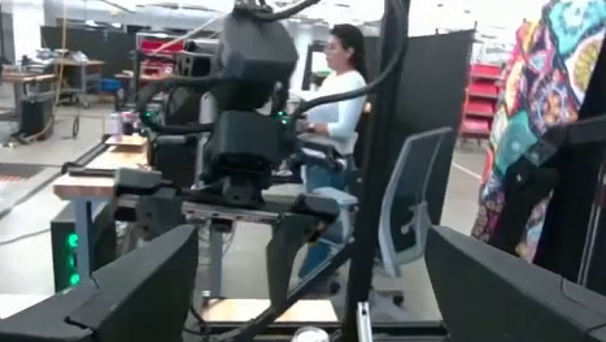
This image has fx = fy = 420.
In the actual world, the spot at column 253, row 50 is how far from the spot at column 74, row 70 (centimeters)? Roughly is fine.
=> 592
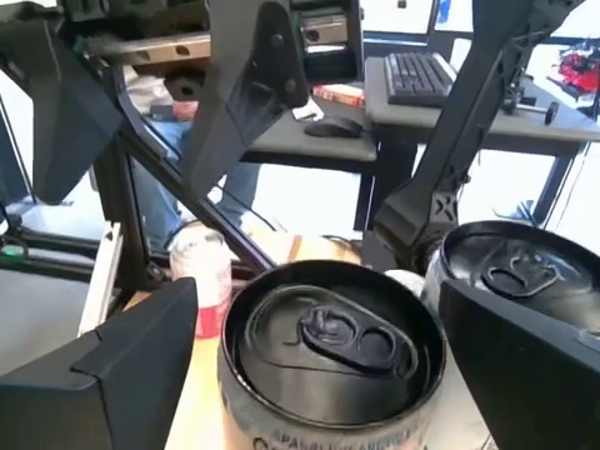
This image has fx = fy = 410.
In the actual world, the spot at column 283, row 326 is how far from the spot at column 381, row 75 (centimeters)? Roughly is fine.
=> 101
